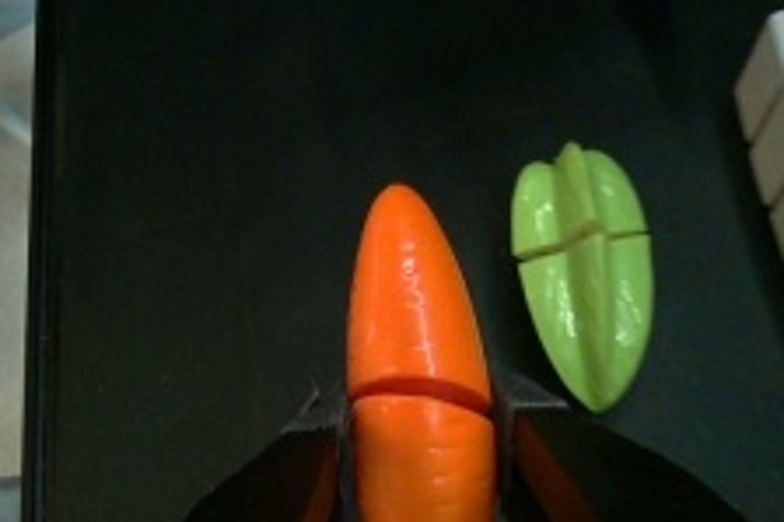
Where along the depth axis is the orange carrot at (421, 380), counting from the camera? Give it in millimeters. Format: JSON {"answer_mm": 122}
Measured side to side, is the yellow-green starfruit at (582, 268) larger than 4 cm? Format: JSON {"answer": true}
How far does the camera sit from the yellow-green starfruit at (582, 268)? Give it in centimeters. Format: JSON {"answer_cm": 20.4}
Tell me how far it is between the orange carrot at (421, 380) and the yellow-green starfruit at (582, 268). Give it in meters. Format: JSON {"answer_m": 0.107}
